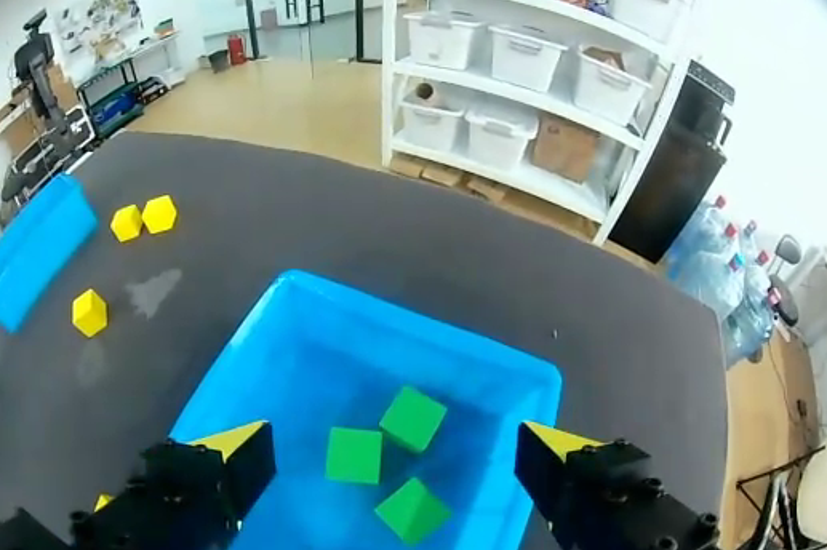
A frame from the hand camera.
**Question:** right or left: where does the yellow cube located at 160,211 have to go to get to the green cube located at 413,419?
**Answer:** right

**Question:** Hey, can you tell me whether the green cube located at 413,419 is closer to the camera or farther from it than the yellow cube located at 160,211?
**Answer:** closer

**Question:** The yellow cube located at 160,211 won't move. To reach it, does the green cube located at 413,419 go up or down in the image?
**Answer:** up

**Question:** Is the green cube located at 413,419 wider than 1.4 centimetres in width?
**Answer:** yes

